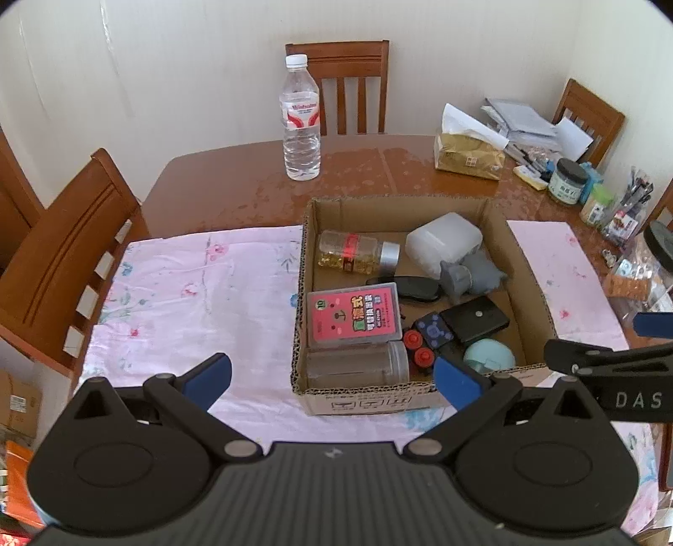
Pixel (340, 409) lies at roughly 0.27 m from the camera.
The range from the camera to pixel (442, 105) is 1.16 m.
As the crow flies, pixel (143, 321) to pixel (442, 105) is 1.37 m.
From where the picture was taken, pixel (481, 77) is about 1.05 m away.
